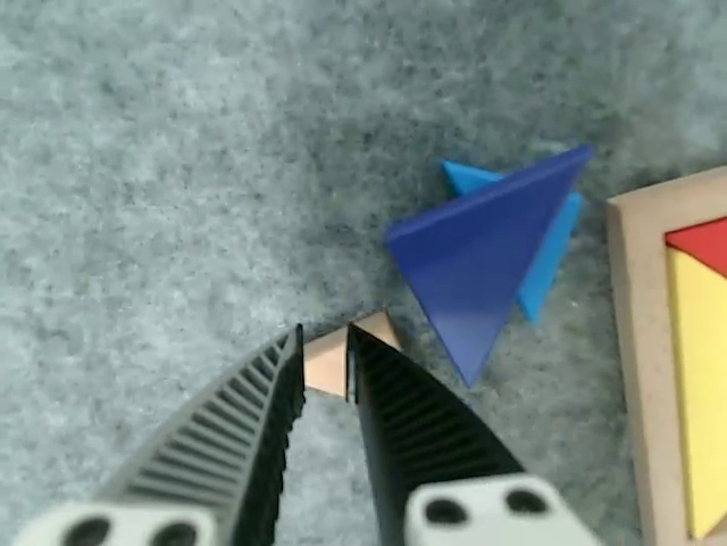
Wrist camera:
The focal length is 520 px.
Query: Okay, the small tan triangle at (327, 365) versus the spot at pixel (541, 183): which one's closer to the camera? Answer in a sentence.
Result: Of the small tan triangle at (327, 365) and the spot at pixel (541, 183), the camera is closer to the spot at pixel (541, 183).
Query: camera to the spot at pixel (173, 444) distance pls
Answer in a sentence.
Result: The distance from the camera to the spot at pixel (173, 444) is 3.5 inches.
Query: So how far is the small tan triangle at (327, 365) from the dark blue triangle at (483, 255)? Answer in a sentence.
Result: The distance from the small tan triangle at (327, 365) to the dark blue triangle at (483, 255) is 1.9 inches.
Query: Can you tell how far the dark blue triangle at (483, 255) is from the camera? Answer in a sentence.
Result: From the viewpoint of this photo, the dark blue triangle at (483, 255) is 4.5 inches away.
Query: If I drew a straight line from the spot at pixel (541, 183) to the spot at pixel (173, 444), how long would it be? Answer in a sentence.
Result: The vector from the spot at pixel (541, 183) to the spot at pixel (173, 444) has a length of 3.4 inches.
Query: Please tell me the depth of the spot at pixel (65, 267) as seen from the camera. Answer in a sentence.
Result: From the viewpoint of this photo, the spot at pixel (65, 267) is 5.2 inches away.
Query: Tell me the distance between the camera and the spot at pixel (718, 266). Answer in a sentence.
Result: The spot at pixel (718, 266) lies at roughly 5.0 inches from the camera.
